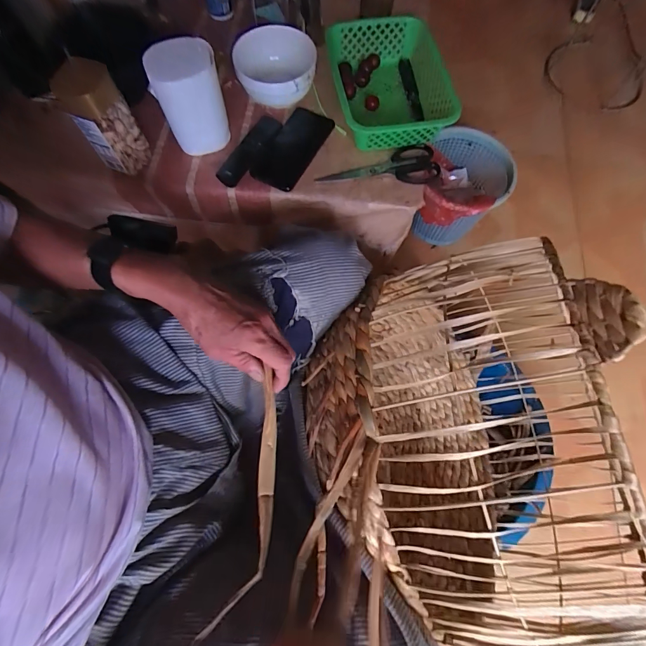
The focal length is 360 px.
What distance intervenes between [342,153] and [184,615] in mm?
655

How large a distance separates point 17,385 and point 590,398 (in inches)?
34.46

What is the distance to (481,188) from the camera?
3.135ft

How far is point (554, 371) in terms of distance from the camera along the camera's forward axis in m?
0.72

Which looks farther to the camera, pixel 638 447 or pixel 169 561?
pixel 638 447

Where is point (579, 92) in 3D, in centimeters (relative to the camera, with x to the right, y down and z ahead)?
(84.7, -76.1, 119.7)

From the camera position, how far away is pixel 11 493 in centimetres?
25.0

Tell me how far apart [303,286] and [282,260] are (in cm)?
4.3

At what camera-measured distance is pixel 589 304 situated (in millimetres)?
344

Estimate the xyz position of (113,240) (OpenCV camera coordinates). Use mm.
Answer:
(-220, -86, 381)

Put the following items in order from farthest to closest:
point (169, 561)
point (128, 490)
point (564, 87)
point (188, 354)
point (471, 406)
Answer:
point (564, 87) → point (471, 406) → point (188, 354) → point (169, 561) → point (128, 490)

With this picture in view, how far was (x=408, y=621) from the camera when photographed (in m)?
0.36

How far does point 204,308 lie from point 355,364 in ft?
0.60

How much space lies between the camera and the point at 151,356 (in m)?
0.43

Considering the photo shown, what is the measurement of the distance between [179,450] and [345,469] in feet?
0.59

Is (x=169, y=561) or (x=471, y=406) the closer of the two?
(x=169, y=561)

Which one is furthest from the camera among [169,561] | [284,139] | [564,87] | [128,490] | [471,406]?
[564,87]

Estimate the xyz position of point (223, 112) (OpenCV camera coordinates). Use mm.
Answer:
(-157, -333, 575)

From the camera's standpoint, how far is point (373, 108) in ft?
2.07

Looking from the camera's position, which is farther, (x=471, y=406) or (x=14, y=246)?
(x=471, y=406)

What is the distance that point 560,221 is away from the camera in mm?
1085

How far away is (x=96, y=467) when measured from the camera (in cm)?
29.9

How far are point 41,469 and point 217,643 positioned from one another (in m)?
0.24
